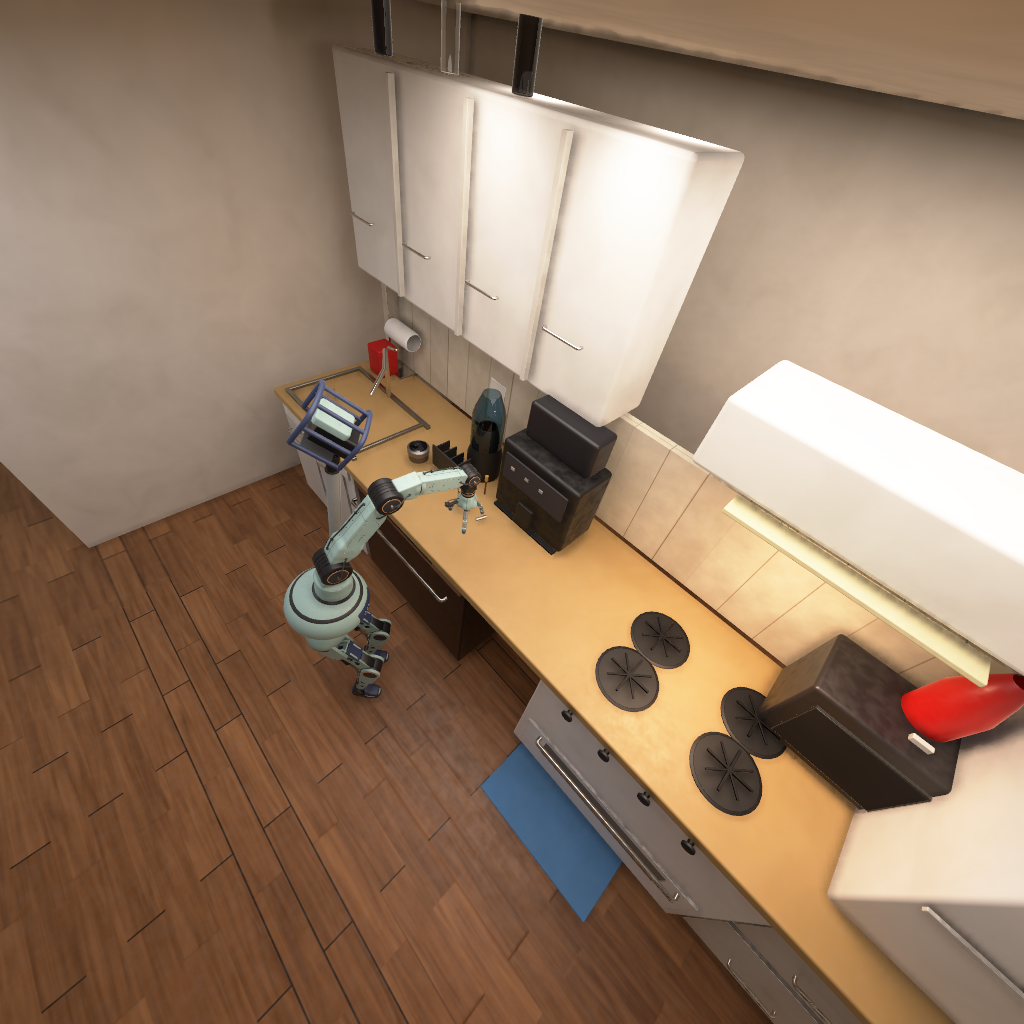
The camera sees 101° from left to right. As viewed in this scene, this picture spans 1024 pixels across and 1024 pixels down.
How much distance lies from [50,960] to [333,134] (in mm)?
3904

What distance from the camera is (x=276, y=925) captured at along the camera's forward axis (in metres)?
1.748

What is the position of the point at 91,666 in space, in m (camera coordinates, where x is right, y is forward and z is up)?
(-2.272, 2.280, -0.835)

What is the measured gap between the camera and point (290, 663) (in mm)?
2432

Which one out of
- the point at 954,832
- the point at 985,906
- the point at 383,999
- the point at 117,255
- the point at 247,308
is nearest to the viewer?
the point at 985,906

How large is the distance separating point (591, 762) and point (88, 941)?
82.24 inches

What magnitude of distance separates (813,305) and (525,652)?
198.9 cm

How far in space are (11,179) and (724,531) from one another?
3.175 metres

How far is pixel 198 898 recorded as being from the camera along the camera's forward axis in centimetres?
176.7

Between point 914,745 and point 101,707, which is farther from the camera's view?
point 101,707

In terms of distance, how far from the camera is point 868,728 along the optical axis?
1.309 meters

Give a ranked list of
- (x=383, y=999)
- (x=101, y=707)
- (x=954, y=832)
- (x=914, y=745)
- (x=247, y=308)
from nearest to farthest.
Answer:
(x=954, y=832) < (x=914, y=745) < (x=383, y=999) < (x=101, y=707) < (x=247, y=308)

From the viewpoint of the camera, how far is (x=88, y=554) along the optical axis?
8.847 feet

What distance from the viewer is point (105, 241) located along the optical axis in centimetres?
195.2

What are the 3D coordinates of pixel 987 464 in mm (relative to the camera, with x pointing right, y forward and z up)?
(1308, 1160, 131)

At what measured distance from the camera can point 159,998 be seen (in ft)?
5.195

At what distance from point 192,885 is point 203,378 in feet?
8.484

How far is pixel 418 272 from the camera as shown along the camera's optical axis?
6.936ft

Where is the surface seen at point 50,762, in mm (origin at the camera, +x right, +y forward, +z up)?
(-2178, 1991, -1182)

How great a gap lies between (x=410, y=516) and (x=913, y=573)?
1830 mm

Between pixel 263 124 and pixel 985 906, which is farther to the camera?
pixel 263 124

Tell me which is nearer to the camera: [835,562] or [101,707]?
[835,562]

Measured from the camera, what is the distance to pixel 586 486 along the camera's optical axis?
1.776 meters
